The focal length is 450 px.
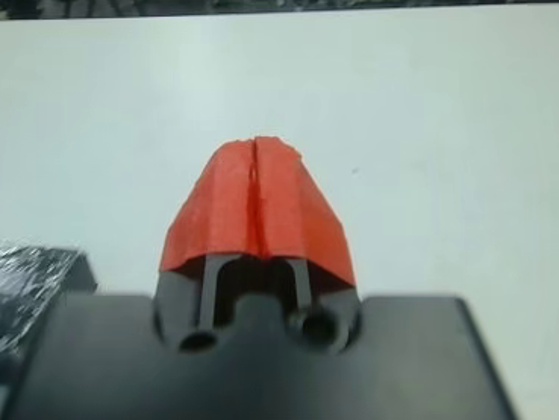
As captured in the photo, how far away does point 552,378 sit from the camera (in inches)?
6.74

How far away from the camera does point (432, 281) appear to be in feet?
0.700

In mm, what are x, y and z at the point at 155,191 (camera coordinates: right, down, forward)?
(-80, -12, 285)

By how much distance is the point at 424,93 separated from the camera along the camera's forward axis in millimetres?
401

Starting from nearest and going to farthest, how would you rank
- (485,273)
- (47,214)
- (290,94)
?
(485,273)
(47,214)
(290,94)

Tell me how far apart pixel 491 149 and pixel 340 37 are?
290mm

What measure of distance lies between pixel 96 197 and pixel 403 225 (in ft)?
0.615

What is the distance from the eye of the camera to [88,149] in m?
0.338

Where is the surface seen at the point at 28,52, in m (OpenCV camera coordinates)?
(-0.326, -0.204, 0.559)

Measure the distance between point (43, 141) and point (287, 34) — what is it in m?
0.335

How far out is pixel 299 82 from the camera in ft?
1.408

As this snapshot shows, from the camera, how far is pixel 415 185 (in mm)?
280

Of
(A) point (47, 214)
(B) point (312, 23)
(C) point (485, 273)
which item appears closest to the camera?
(C) point (485, 273)

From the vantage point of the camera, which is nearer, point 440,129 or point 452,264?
point 452,264

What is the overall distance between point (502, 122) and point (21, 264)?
333mm

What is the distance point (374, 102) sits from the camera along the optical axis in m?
0.389

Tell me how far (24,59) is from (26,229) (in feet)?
1.244

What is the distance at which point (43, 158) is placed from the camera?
0.329 meters

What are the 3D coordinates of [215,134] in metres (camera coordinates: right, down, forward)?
(-0.050, -0.059, 0.349)

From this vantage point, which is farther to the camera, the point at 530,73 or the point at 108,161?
the point at 530,73

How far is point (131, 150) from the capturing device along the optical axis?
1.090 ft

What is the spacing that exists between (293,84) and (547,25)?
1.127 ft

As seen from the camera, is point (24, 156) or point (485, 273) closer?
point (485, 273)
